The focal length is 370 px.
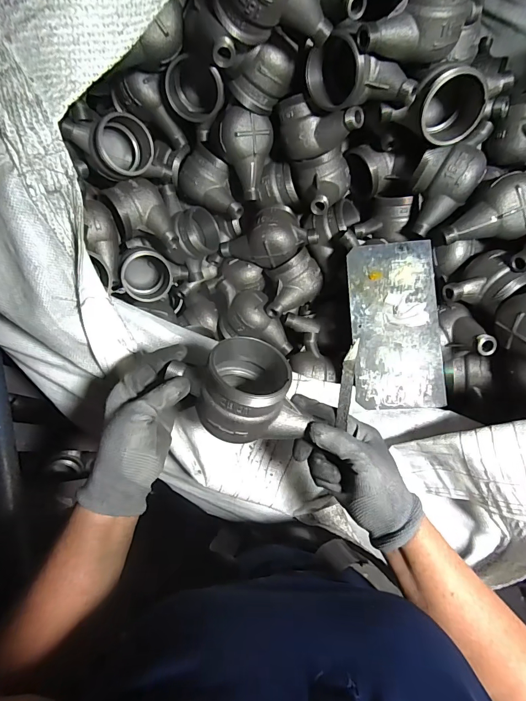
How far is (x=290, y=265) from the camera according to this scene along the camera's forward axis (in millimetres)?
597

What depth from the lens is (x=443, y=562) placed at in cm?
32.2

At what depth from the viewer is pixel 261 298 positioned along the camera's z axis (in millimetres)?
621

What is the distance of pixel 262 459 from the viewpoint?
49.3 cm

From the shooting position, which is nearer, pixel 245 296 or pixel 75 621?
pixel 75 621

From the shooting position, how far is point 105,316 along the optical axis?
0.42 meters

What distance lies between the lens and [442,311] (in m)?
0.53

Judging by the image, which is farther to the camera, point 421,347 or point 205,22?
point 421,347

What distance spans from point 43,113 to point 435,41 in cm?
41.3

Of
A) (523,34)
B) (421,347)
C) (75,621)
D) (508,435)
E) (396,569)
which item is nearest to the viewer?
(75,621)

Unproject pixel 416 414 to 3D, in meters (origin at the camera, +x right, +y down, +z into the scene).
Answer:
(0.212, 0.089, 0.514)

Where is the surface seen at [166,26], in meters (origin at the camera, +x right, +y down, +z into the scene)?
(-0.116, -0.389, 0.446)

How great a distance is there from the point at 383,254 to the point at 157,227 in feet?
1.13

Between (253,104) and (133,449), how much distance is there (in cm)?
49.3

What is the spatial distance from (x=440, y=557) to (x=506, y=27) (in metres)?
0.98

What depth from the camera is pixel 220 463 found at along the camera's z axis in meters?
0.47

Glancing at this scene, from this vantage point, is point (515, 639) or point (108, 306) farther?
point (108, 306)

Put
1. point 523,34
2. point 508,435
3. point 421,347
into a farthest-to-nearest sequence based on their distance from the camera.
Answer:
point 523,34 → point 421,347 → point 508,435

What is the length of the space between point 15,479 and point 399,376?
54.5 centimetres

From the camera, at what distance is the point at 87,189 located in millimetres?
596

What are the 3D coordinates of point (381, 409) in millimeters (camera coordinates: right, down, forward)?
(167, 83, 523)

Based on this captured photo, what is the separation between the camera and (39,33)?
306 mm

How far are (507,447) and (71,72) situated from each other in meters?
0.56
